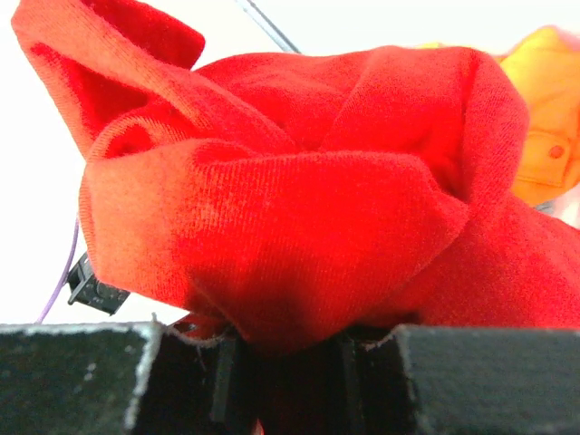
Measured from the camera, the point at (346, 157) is 0.073m away.
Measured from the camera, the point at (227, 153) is 0.076m away.
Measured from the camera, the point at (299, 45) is 0.849m away.
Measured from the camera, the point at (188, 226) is 0.073m away.
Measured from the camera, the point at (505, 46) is 0.535m away.
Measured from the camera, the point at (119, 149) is 0.091m away.
